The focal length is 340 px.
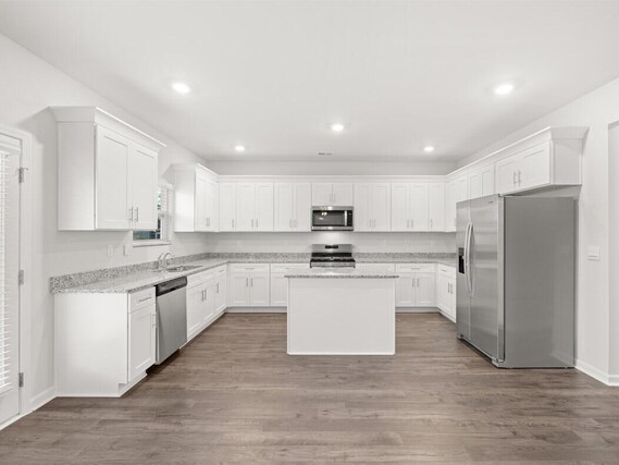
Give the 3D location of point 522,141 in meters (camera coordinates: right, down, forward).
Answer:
(2.50, -1.07, 3.88)

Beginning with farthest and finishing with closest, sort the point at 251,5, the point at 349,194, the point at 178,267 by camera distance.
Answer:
the point at 349,194 > the point at 178,267 > the point at 251,5

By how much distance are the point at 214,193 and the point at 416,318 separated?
4.23m

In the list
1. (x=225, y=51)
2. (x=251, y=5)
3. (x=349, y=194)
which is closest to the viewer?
(x=251, y=5)

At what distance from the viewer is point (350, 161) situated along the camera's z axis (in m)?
6.79

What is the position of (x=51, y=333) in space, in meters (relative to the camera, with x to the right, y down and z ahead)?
(-2.22, 0.87, 3.04)

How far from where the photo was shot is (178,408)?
2.86m

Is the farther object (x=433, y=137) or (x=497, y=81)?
(x=433, y=137)

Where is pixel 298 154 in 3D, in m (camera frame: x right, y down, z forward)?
(-0.19, -1.43, 6.23)

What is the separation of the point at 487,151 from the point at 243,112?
4009 mm

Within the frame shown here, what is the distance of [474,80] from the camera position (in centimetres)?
312

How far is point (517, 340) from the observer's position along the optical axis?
3567 mm

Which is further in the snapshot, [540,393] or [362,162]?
[362,162]

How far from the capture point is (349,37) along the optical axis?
2.49m

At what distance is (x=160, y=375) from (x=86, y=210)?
177 centimetres

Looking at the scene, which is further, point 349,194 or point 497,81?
point 349,194

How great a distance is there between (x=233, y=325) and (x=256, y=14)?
448cm

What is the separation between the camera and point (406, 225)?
6485 mm

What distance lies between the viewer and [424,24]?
2.30 metres

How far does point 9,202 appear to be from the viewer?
2.65 m

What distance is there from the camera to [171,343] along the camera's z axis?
391 cm

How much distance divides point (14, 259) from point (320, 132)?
11.9ft

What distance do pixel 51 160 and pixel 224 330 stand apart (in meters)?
3.17
